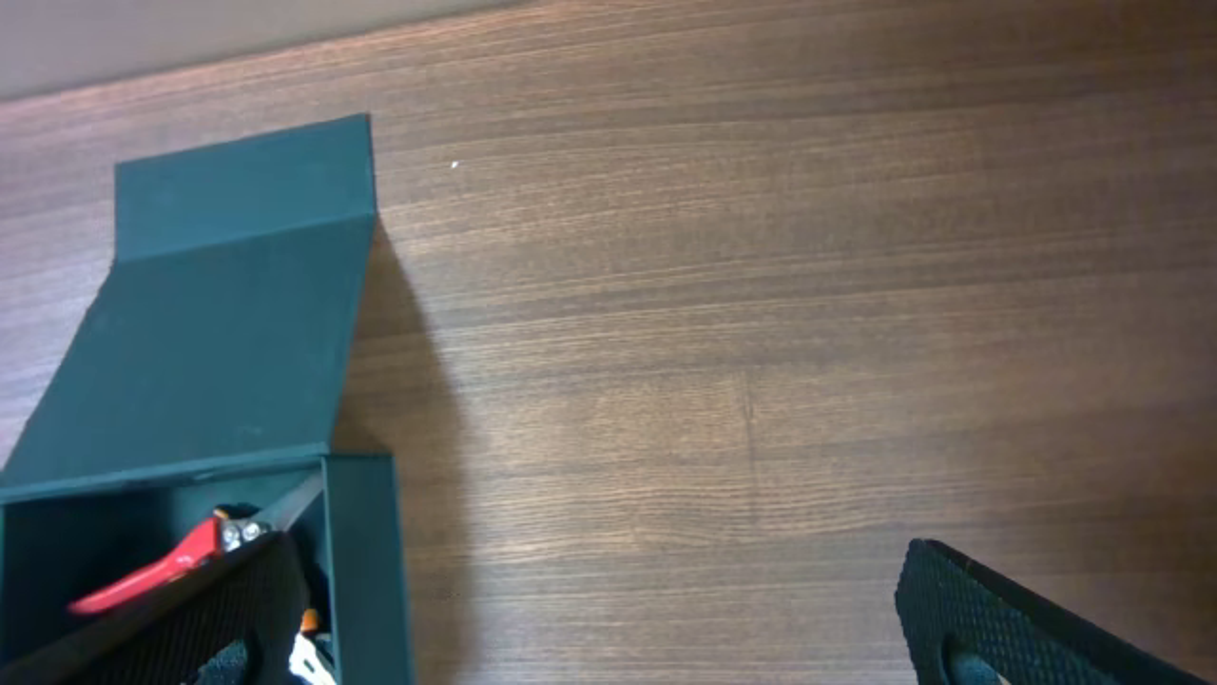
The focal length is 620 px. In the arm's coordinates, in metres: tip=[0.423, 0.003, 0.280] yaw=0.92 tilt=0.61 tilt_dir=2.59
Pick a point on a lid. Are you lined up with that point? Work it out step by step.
Lid: at (196, 381)
Going straight down, the gripper lands at: (638, 480)
Gap right in the image ≈ -0.261 m
Gap up in the image ≈ 0.057 m
Image right, in the arm's axes = (cos(yaw), sin(yaw)) = (cos(0.92), sin(0.92)) = (0.606, 0.796)
Image up, in the arm's axes = (-sin(yaw), cos(yaw)) = (-0.796, 0.606)
Move = gap right × image right + gap up × image up = -0.261 × (0.606, 0.796) + 0.057 × (-0.796, 0.606) = (-0.204, -0.173) m
New position = tip + move = (0.423, 0.003) + (-0.204, -0.173) = (0.219, -0.170) m
Distance to move = √((-0.204)² + (-0.173)²) = 0.267 m
Lined up (within 0.02 m)? 0.267 ≥ 0.02, so no
